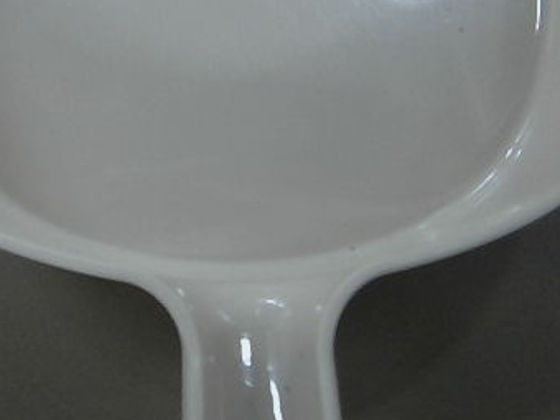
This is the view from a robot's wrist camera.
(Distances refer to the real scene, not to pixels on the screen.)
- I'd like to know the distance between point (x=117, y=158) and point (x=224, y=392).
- approximately 92 millimeters
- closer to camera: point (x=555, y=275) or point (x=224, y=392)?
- point (x=224, y=392)
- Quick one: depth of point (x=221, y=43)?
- approximately 235 millimeters
